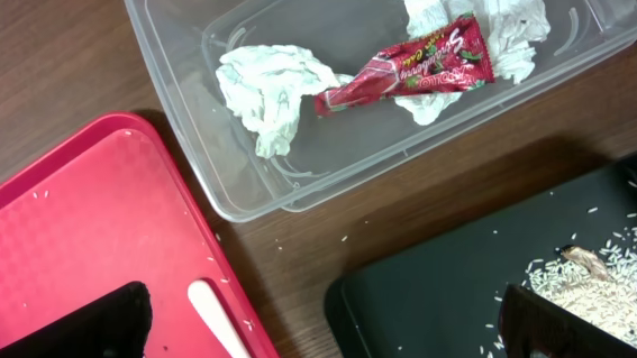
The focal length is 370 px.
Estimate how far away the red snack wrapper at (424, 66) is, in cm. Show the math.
True span ≈ 13.1 cm
Edges: (316, 102), (485, 46)
Span in pixels = √((485 − 316)² + (102 − 46)²) = 178 px
Depth = focal length × true span / span in pixels = 370 × 13.1 / 178 = 27.2 cm
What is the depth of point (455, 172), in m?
0.30
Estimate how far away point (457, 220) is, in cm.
29.7
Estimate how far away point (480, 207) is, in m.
0.29
